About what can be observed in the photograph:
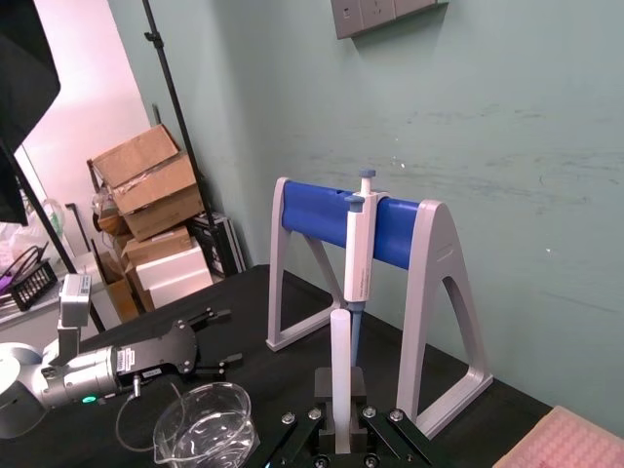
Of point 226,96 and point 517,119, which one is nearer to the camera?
point 517,119

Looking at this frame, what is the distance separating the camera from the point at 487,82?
2.108 ft

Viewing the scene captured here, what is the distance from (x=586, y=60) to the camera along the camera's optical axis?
1.722 ft

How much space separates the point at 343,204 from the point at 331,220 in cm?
3.5

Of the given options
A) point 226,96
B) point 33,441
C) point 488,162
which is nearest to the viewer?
point 33,441

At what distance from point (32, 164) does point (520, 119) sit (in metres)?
2.529

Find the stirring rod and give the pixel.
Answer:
(339, 370)

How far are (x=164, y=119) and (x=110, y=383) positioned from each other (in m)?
2.052

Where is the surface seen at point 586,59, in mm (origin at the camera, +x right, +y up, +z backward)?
(373, 249, -524)

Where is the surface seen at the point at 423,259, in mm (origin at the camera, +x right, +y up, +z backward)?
(103, -19, -366)

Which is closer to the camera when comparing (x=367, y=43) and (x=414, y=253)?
(x=414, y=253)

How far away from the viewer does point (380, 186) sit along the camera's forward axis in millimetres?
943

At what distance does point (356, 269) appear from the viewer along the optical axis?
0.417 metres

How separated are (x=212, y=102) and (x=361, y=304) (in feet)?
4.530

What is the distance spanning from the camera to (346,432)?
0.475 feet

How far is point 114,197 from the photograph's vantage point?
66.51 inches

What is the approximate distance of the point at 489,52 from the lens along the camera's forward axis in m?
0.621

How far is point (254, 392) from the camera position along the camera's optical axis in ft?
1.822
